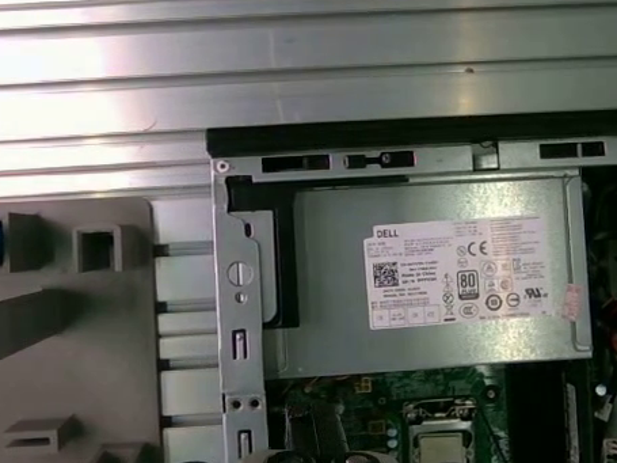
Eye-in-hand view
How far is the spot at pixel (304, 3) from me, looking through this camera (m)? Reply in plain English.
=> The camera's distance to the spot at pixel (304, 3) comes out to 0.380 m.
Camera-to-spot at pixel (503, 213) range (m)? Reply in plain English.
=> In this image, the depth of the spot at pixel (503, 213) is roughly 0.226 m.
In this picture, how far from the camera is the spot at pixel (90, 403) (m)? Reply in plain English.
=> The distance between the lens and the spot at pixel (90, 403) is 0.363 m.
What's the depth to the spot at pixel (213, 450) (m)? Reply in plain English.
=> From where the picture was taken, the spot at pixel (213, 450) is about 0.372 m away.
What's the depth to the spot at pixel (317, 348) (m)? Reply in plain English.
=> Seen from the camera, the spot at pixel (317, 348) lies at a depth of 0.221 m.
distance from camera to the spot at pixel (125, 234) (m)? Reply in plain English.
=> The camera is separated from the spot at pixel (125, 234) by 0.334 m.
Estimate the true distance between the spot at pixel (304, 3) and the spot at pixel (503, 213). (in m) Reply in plain English.
=> Measured point to point, the spot at pixel (304, 3) and the spot at pixel (503, 213) are 0.235 m apart.
